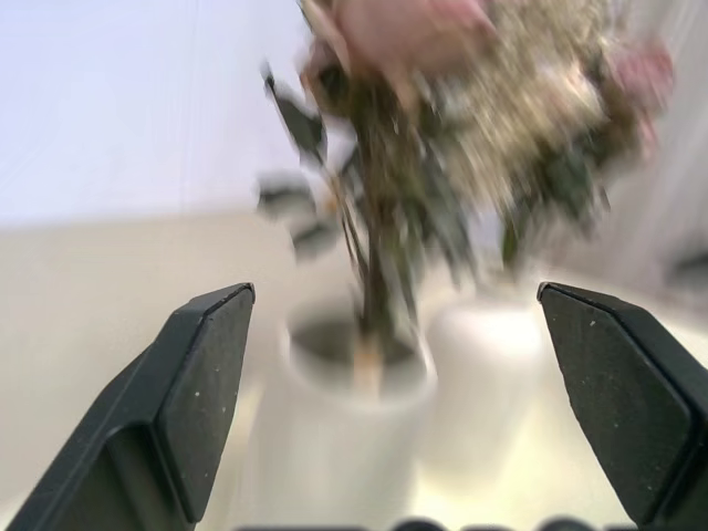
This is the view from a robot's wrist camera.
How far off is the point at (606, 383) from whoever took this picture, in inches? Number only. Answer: 3.0
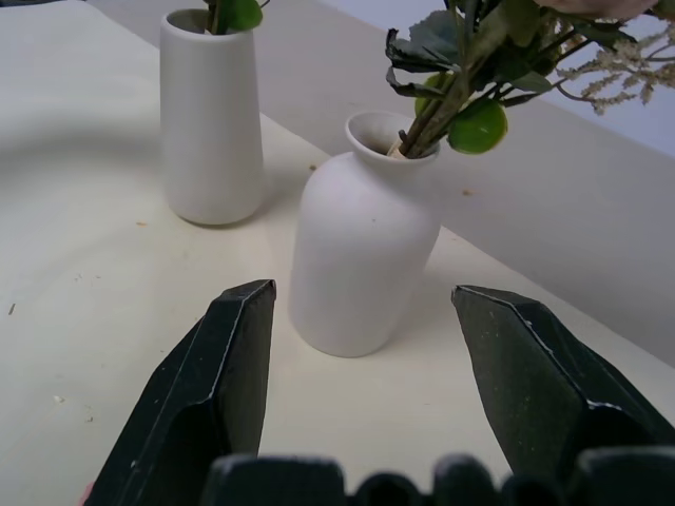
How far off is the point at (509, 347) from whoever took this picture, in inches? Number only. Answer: 3.0
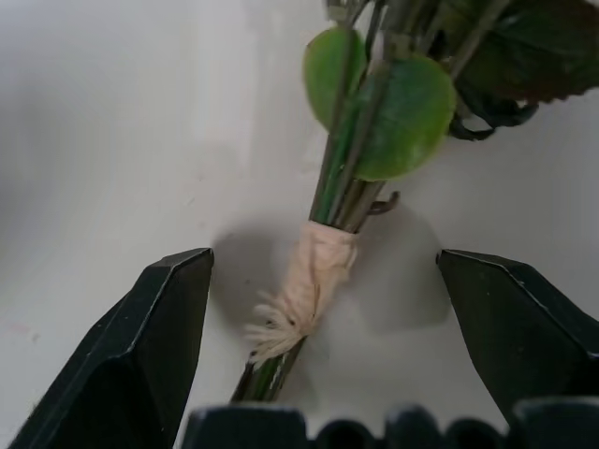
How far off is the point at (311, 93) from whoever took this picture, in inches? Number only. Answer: 3.3
